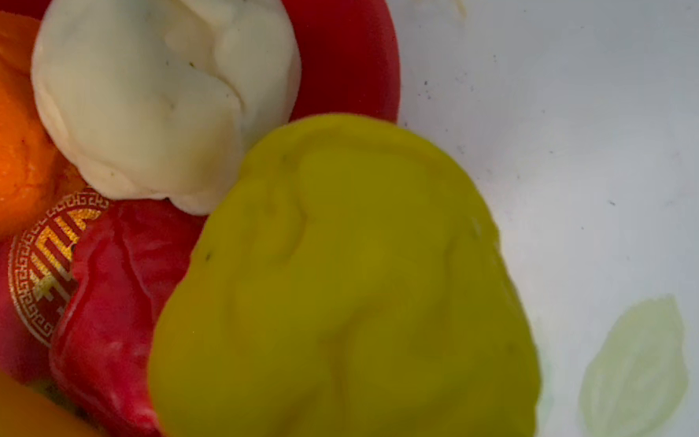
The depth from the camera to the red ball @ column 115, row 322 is 5.0 inches.
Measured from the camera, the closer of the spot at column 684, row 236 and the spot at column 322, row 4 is the spot at column 322, row 4.
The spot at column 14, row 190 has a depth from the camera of 5.1 inches.
